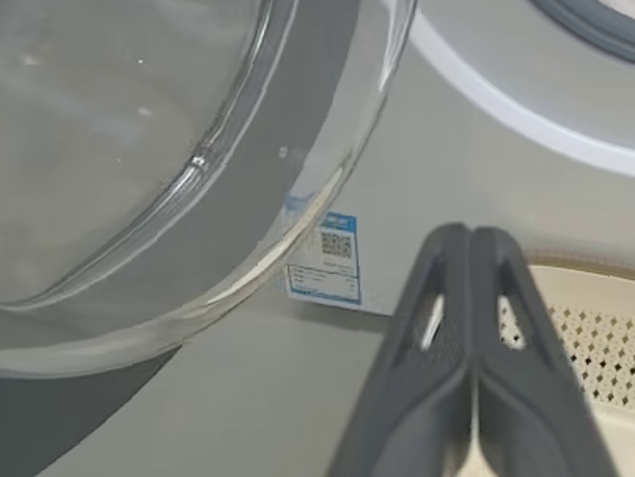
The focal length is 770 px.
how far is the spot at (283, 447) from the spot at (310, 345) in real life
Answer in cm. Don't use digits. Ten centimetres
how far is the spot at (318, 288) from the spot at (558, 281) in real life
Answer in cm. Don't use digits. Twenty-one centimetres
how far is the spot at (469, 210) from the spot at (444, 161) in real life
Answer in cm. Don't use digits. Four centimetres
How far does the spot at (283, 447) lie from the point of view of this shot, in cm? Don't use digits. Sixty-one centimetres
